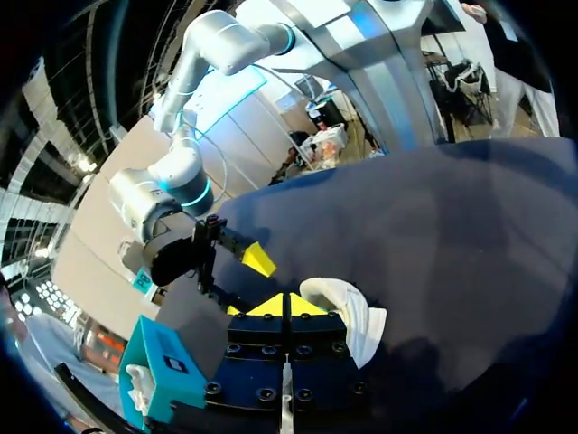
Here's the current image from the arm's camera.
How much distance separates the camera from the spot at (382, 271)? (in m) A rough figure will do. 0.26 m
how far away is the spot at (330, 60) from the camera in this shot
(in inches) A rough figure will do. 17 in
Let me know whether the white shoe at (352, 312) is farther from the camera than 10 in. no
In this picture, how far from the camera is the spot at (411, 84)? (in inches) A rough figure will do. 17 in
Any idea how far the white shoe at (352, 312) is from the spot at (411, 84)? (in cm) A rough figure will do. 73 cm
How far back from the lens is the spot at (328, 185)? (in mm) 491 mm
